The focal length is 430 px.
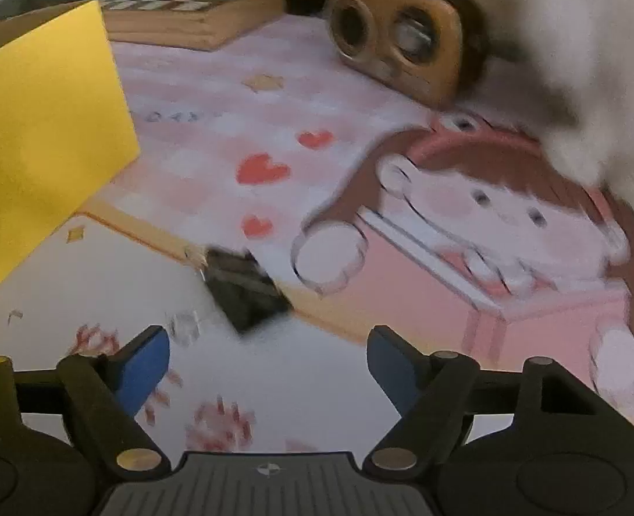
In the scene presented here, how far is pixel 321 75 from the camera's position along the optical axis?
1.165ft

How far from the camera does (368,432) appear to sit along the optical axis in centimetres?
16.0

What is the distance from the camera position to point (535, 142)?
285 mm

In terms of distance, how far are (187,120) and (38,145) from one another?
0.13 metres

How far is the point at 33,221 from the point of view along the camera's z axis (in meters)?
0.22

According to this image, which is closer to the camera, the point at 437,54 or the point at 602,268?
the point at 602,268

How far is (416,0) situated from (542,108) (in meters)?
0.14

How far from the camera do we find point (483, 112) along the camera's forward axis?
0.31 meters

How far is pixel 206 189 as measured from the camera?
10.05 inches

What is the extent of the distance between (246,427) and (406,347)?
83mm

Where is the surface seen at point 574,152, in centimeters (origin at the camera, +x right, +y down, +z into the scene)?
(17.6, -6.7, 25.0)

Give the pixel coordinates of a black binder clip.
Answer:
(244, 287)

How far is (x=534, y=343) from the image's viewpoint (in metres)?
0.18

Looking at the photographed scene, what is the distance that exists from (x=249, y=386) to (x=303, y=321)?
1.53 inches

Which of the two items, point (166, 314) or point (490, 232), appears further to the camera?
point (490, 232)

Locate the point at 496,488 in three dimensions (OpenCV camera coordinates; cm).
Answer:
(2.6, 3.2, 5.1)

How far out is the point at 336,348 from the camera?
0.605 feet

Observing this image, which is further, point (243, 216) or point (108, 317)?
point (243, 216)
